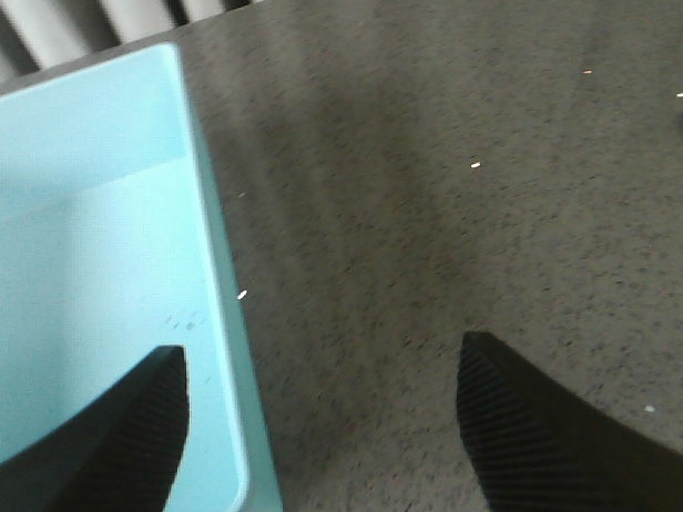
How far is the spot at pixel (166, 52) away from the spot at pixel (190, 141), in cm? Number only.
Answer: 10
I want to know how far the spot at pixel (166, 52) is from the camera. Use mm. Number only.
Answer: 390
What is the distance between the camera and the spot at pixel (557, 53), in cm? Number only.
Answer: 47
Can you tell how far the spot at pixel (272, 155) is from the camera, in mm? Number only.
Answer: 455
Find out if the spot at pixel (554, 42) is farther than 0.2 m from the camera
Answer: Yes.
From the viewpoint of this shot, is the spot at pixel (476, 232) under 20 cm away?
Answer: No.
